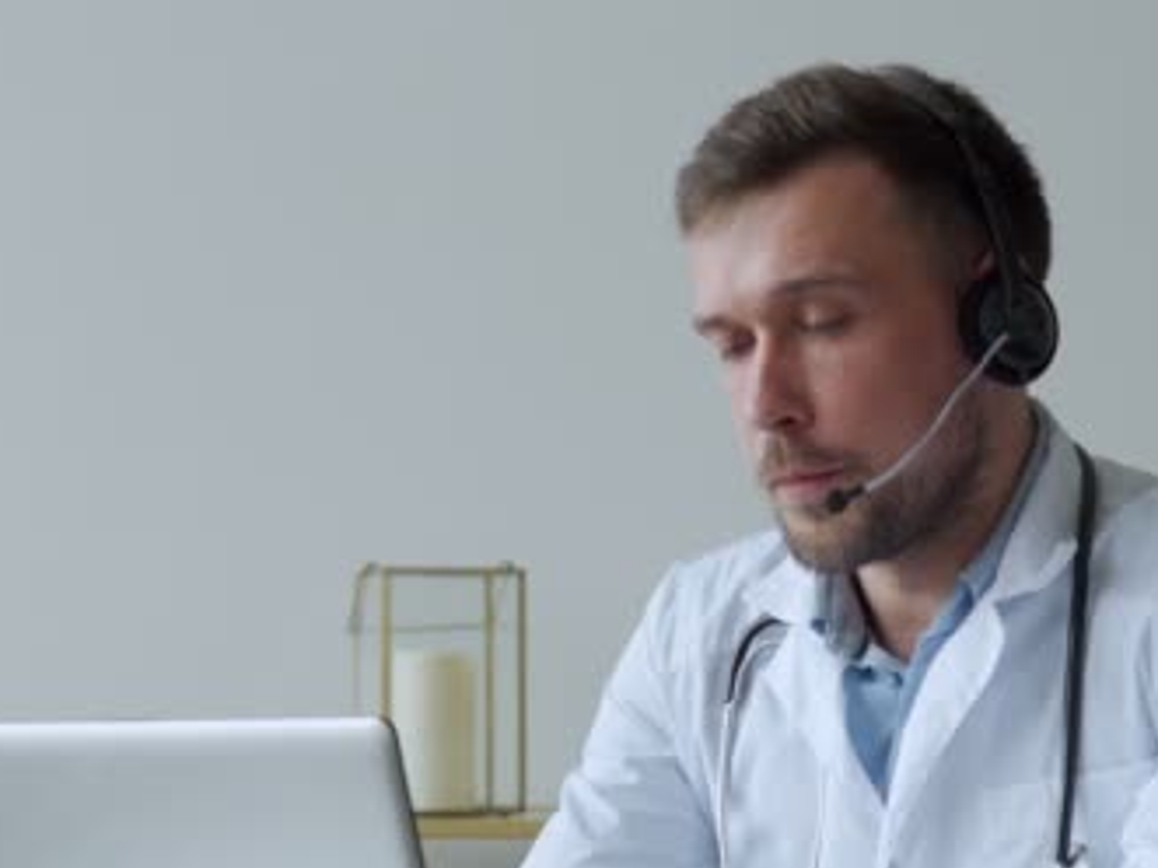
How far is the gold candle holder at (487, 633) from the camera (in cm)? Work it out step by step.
Opposite edges: (437, 564), (437, 815)
Physical size ≈ 27.5 cm
Size in pixels = 815 − 564 = 251 px
Focal length ≈ 2790 px
Depth = focal length × physical size ÷ size in pixels = 2790 × 27.5 ÷ 251 = 305.7 cm
